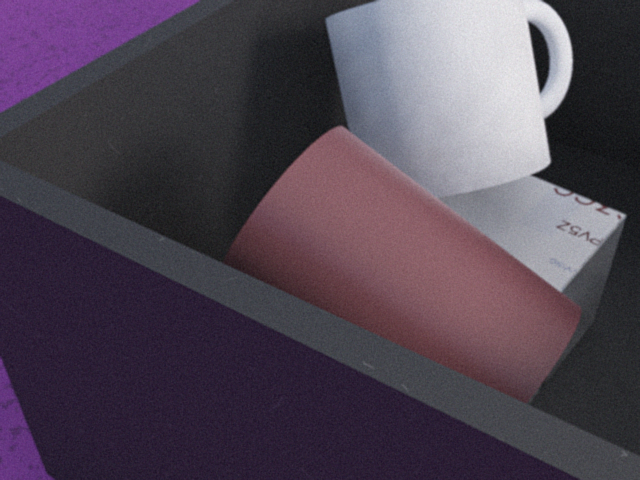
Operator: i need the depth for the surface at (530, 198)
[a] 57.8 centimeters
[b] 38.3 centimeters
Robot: b
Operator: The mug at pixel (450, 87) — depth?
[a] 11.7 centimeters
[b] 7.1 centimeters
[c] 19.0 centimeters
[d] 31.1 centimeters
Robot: d
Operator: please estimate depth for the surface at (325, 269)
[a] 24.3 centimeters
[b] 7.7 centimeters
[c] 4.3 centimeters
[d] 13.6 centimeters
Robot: a
